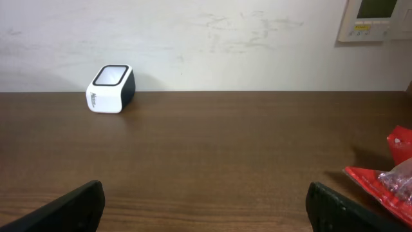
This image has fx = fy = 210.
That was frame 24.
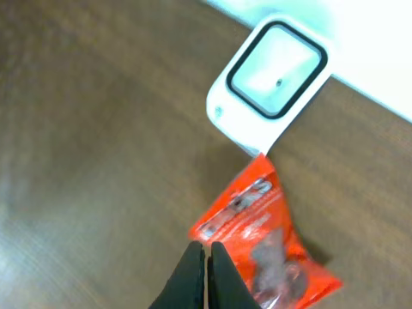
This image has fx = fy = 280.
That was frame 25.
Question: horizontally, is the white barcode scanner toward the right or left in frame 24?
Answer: Left

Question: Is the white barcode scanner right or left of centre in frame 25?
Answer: Right

